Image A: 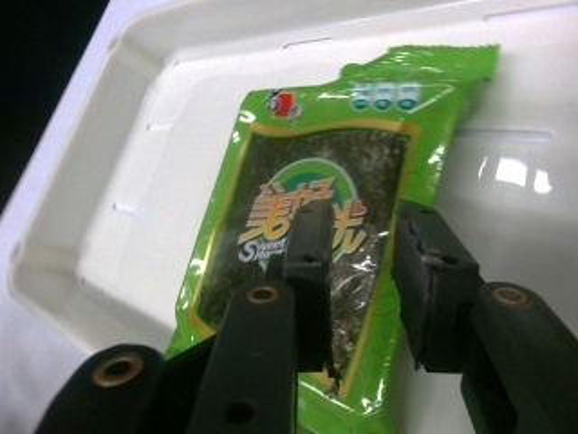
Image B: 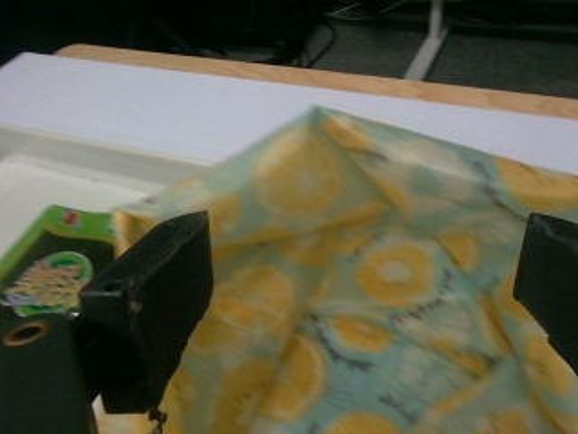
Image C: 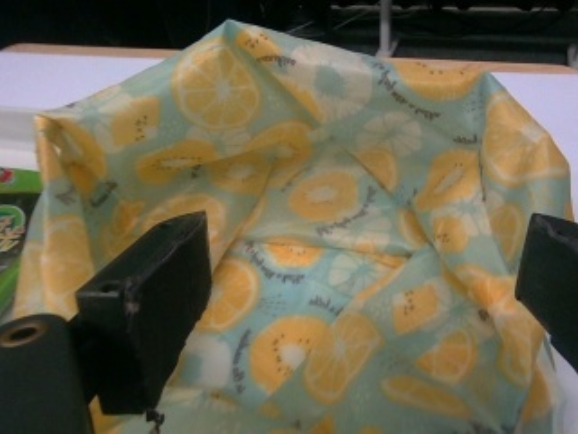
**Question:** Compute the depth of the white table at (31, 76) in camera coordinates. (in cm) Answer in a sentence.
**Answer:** The depth is 50.6 cm.

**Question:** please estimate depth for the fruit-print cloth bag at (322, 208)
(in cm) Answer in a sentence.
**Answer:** Its depth is about 25.4 cm.

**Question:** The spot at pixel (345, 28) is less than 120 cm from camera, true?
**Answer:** no

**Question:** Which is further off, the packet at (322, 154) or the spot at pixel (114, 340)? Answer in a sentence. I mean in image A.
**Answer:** The spot at pixel (114, 340) is the farther one.

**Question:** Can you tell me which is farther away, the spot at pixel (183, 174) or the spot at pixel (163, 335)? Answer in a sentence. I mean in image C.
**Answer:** The spot at pixel (183, 174) lies farther out.

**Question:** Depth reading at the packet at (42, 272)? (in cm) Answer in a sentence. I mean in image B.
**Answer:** It's 29.2 cm away.

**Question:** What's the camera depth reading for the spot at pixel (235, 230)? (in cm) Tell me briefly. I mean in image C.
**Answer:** Depth: 25.8 cm.

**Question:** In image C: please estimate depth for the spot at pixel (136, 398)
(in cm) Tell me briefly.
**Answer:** Roughly 6.8 cm from the viewpoint.

